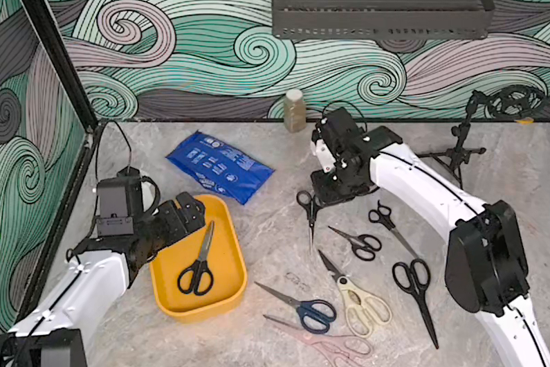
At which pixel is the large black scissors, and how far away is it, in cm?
(413, 278), 96.8 cm
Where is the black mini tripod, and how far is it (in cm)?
(513, 103), 93.2 cm
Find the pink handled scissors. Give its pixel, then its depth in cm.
(346, 352), 87.1 cm
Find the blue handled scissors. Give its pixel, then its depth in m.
(315, 315), 0.911 m
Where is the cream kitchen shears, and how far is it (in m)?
(362, 308), 0.920 m
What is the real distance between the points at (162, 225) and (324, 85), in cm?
55.9
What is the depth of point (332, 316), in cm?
91.2
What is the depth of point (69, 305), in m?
0.511
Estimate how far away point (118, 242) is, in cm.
65.1
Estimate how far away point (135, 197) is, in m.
0.726
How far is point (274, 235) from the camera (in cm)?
103.3
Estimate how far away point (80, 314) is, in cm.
50.5
